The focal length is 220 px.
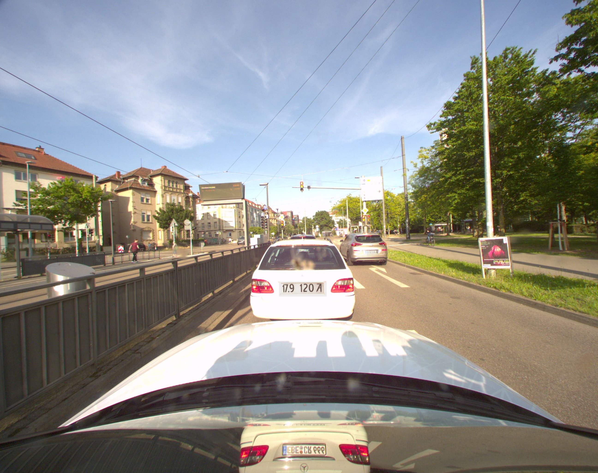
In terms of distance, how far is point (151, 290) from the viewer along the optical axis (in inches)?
121

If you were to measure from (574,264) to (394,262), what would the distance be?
598 cm

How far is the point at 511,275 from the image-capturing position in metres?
6.20

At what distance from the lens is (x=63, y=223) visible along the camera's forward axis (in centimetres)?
2902

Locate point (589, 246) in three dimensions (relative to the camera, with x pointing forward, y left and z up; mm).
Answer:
(12109, -15509, -602)

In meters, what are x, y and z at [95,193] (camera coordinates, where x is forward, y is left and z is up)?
(28.80, 26.71, 5.34)

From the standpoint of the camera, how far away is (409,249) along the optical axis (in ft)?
55.4

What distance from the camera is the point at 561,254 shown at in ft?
30.9

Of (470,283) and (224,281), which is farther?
(470,283)

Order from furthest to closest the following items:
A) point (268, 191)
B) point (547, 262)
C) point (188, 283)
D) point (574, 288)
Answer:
1. point (268, 191)
2. point (547, 262)
3. point (574, 288)
4. point (188, 283)

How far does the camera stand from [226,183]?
28.0 ft

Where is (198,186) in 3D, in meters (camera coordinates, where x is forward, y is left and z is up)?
(8.53, 3.99, 1.83)

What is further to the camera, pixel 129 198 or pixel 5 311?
pixel 129 198

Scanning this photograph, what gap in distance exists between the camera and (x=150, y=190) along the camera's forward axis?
46.4 meters

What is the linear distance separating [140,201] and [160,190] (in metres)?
4.29

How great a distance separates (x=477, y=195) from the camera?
1703 centimetres

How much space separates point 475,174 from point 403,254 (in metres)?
7.11

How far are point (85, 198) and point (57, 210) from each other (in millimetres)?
3152

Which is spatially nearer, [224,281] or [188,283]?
[188,283]

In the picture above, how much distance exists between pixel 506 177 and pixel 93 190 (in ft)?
138

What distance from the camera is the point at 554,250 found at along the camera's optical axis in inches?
419

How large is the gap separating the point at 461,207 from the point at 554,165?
17.2 ft

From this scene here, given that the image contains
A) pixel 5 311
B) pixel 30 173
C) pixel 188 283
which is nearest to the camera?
pixel 188 283
